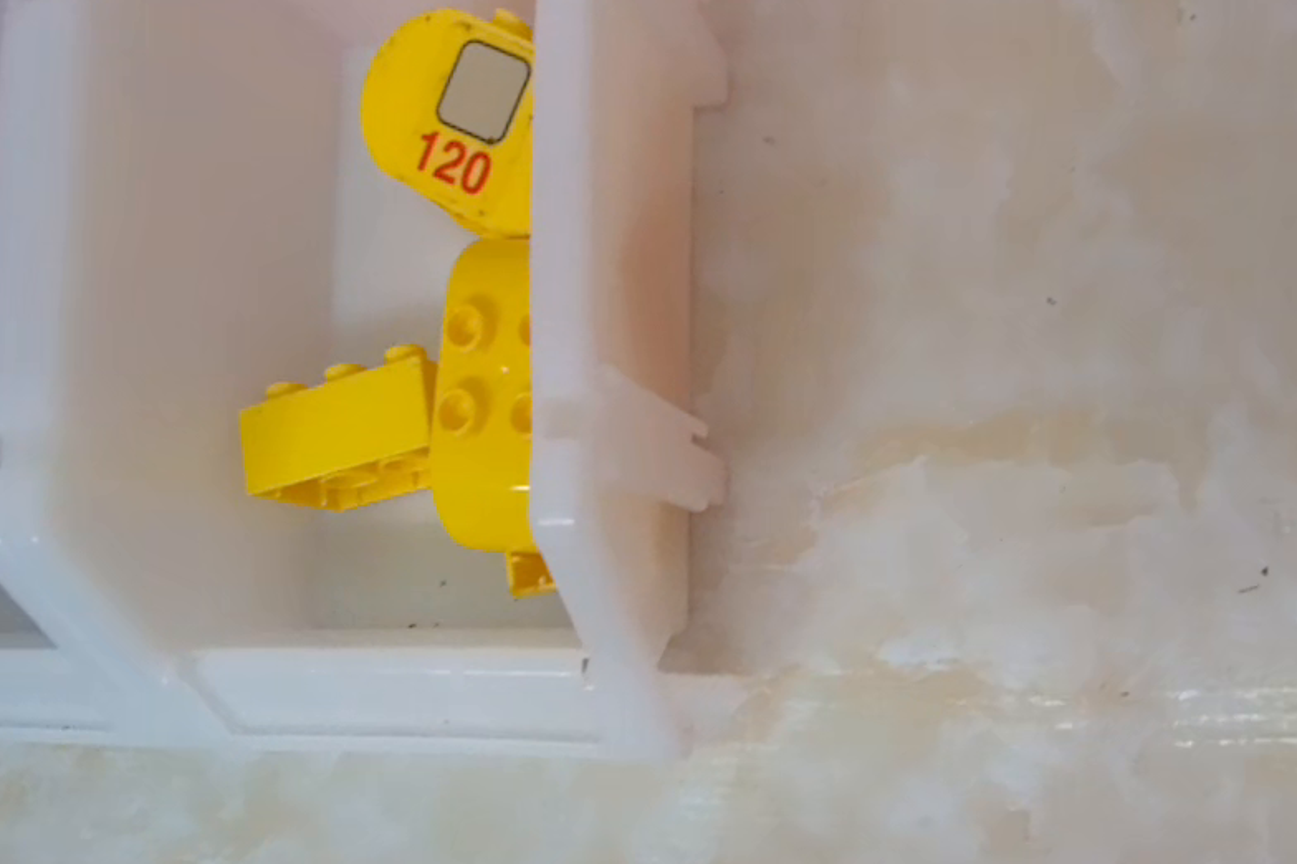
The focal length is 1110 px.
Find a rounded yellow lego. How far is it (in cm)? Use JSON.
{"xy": [444, 93], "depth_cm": 24.6}
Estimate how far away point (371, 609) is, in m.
0.276
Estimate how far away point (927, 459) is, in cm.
24.5
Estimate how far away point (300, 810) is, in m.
0.280
